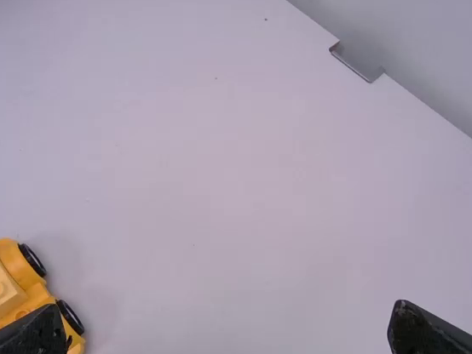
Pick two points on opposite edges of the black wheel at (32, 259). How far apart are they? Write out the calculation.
Physical size ≈ 2.6 cm
Opposite edges: (20, 243), (44, 275)
Apparent size = √((44 - 20)² + (275 - 243)²) = 40 px
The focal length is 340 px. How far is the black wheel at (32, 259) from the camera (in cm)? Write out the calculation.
Depth = focal length · physical size / apparent size = 340 · 2.6 / 40 = 22.1 cm
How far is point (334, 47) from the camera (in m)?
0.392
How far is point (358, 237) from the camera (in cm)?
28.4
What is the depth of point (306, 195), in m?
0.295
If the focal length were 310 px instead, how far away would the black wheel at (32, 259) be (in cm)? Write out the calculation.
Depth = focal length · physical size / apparent size = 310 · 2.6 / 40 = 20.1 cm
